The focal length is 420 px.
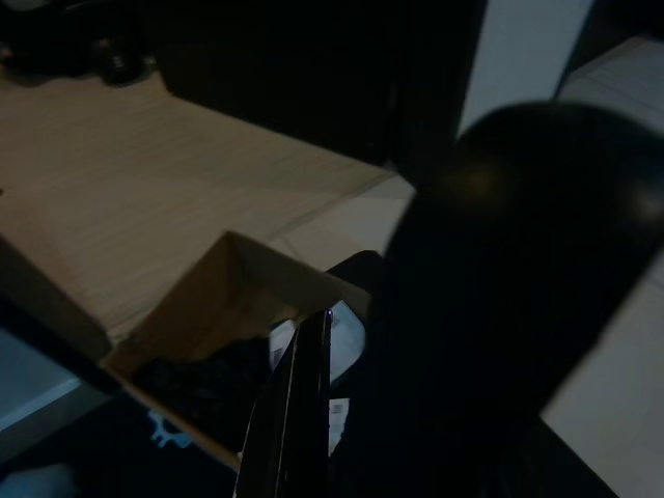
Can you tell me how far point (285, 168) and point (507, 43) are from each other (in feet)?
1.702

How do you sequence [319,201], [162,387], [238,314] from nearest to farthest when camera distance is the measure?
[162,387] → [238,314] → [319,201]

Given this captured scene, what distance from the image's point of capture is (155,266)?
33.03 inches

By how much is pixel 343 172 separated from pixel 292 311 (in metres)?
0.386

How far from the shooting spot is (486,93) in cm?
78.2

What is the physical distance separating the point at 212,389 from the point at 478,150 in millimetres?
584

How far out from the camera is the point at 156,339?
1.952 feet

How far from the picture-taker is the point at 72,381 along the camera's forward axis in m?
0.600

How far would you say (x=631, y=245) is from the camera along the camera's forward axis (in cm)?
7.4

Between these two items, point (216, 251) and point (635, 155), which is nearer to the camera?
point (635, 155)

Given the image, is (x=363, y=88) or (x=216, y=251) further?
(x=363, y=88)

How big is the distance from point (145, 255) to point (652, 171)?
2.923 feet

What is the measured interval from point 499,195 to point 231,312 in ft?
2.313

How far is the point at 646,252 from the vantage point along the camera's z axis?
76mm

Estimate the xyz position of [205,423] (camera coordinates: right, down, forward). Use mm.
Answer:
(-165, 232, 563)

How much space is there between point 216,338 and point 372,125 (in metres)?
0.544

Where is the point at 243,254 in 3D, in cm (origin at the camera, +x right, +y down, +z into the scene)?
(-14.3, 0.8, 69.7)

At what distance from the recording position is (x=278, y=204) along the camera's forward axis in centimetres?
91.9

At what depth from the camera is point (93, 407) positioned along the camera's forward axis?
0.649 metres

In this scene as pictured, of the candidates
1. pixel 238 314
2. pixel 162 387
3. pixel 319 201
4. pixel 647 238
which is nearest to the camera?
pixel 647 238

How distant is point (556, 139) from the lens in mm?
78

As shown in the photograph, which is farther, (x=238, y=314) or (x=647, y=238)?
(x=238, y=314)

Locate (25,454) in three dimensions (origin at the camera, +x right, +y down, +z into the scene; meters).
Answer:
(-0.440, 0.295, 0.611)
